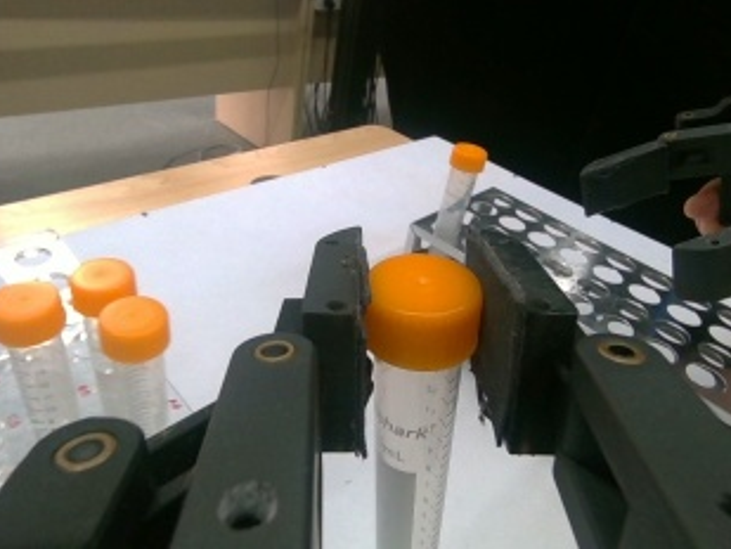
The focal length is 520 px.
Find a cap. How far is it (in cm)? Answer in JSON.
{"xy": [133, 320], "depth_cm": 16.0}
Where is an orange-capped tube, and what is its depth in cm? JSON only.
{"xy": [422, 313], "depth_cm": 8.4}
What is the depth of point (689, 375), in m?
0.253
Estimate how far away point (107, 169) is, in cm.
185.1
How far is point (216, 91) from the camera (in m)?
1.678
